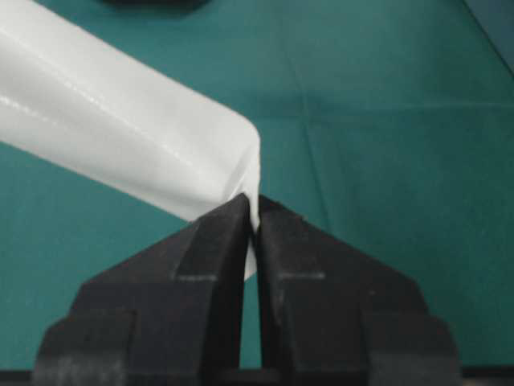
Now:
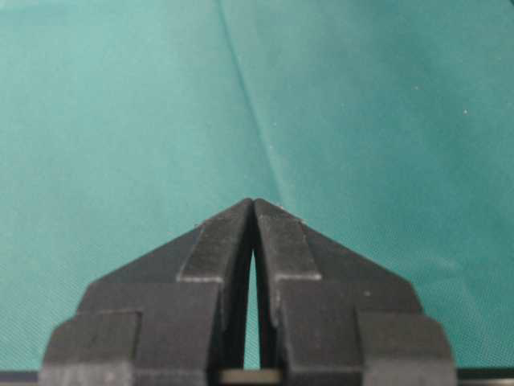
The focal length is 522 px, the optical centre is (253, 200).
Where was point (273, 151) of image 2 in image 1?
hidden
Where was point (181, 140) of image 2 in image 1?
hidden
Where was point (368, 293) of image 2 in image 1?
on the gripper
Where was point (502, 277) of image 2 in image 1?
out of view
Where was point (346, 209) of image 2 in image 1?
hidden
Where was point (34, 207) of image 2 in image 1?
hidden
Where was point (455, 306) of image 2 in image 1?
out of view
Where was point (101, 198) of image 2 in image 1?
hidden
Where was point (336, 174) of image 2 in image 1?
hidden
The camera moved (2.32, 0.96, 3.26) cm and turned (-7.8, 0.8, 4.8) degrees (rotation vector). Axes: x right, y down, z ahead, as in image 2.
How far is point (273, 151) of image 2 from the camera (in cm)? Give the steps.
In image 1: hidden, so can't triangulate
Depth by eye: about 30.2 cm
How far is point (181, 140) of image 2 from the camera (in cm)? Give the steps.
In image 1: hidden, so can't triangulate
Depth by eye: about 30.4 cm
